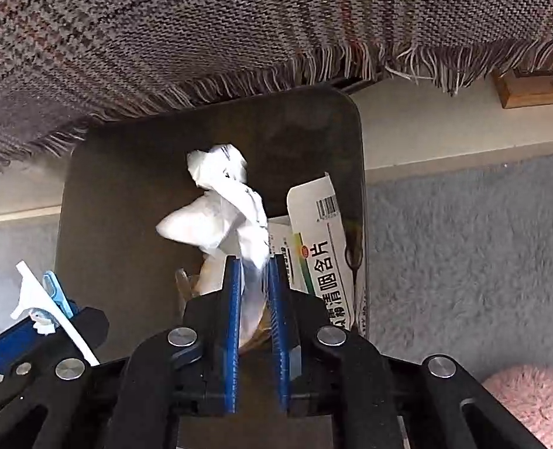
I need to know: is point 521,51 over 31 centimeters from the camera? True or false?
False
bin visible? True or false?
True
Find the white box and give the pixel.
322,241
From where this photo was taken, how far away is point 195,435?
16.2 centimeters
